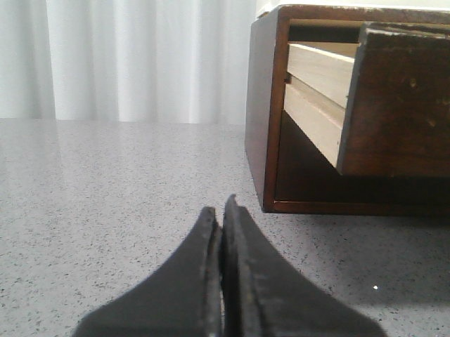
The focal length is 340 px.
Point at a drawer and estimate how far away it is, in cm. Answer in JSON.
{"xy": [369, 100], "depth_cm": 17.2}
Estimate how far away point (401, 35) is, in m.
0.163
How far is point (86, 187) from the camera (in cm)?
43.1
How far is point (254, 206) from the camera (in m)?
0.394
